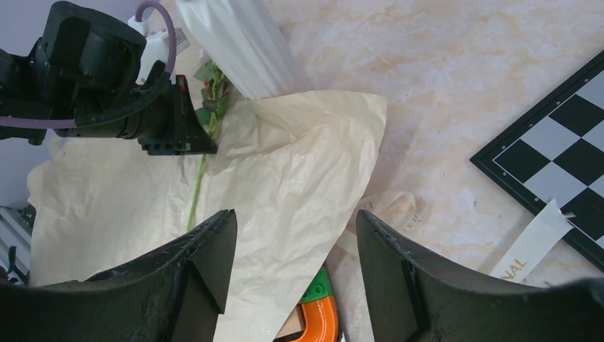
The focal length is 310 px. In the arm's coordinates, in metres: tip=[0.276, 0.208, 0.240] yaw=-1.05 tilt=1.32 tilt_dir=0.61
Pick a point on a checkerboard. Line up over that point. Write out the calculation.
Checkerboard: at (542, 159)
Where the gripper would land: (366, 271)
Offset right in the picture ~ 0.186 m
Offset up in the picture ~ 0.093 m
Picture right, in the arm's axes = (cos(yaw), sin(yaw)) = (cos(-1.05), sin(-1.05)) = (0.498, -0.867)
Picture up, in the arm's axes = (-sin(yaw), cos(yaw)) = (0.867, 0.498)
Move = offset right * picture right + offset up * picture up = 0.186 * (0.498, -0.867) + 0.093 * (0.867, 0.498) = (0.173, -0.115) m
New position = tip + move = (0.276, 0.208) + (0.173, -0.115) = (0.449, 0.093) m
Distance to move = sqrt(0.173**2 + (-0.115)**2) = 0.208 m
Lined up before moving (within 0.02 m)? 0.208 >= 0.02, so no
